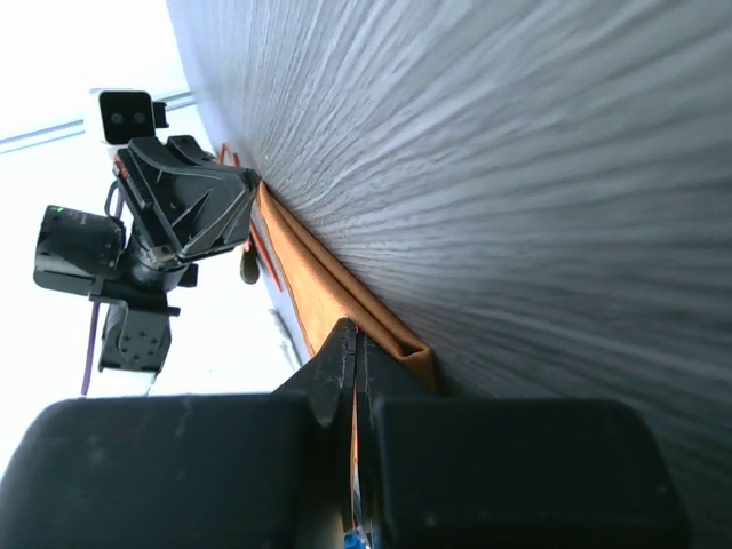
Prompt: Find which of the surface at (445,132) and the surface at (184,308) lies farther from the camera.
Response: The surface at (184,308)

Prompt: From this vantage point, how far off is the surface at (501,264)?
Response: 0.067 m

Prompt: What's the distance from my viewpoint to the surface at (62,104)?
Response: 0.740 m

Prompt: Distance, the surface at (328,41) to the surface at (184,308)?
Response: 0.910 m

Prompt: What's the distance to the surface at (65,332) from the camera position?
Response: 0.862 m

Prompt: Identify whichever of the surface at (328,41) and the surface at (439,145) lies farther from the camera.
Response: The surface at (328,41)

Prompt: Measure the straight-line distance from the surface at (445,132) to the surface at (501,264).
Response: 0.022 m

